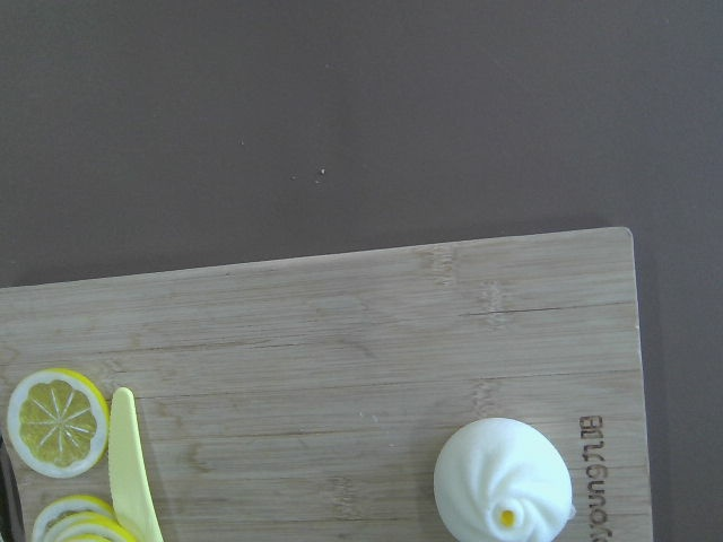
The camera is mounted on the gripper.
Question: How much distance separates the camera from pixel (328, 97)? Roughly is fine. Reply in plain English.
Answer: I'd estimate 26 cm.

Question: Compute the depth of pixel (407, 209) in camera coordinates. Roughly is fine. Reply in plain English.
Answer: I'd say 26 cm.

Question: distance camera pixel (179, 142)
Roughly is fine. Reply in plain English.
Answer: Its depth is about 28 cm.

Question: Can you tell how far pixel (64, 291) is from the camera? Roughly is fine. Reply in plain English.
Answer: Somewhere near 27 cm.

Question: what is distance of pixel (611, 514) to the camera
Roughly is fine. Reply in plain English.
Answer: It's 24 cm away.

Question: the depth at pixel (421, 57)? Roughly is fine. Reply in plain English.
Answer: Maybe 26 cm.

